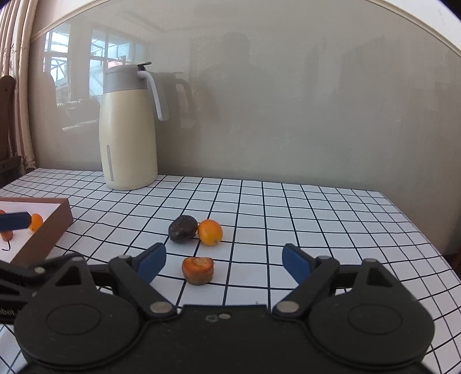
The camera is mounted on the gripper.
Q1. How far apart, point to point, are the cream thermos jug near 127,129 and the small orange fruit near 209,231?
A1. 28.0 centimetres

Q2. Say the depth of the dark wrinkled fruit near 183,229.
A2. 28.0 centimetres

Q3. Would the small orange fruit near 209,231 make it through a 5.9 centimetres-wide passage? Answer yes or no.
A3. yes

Q4. Who's farther from the camera here, the small orange fruit near 209,231 or the cream thermos jug?
A4. the cream thermos jug

Q5. Find the true width of the dark wrinkled fruit near 183,229.
A5. 4.3 centimetres

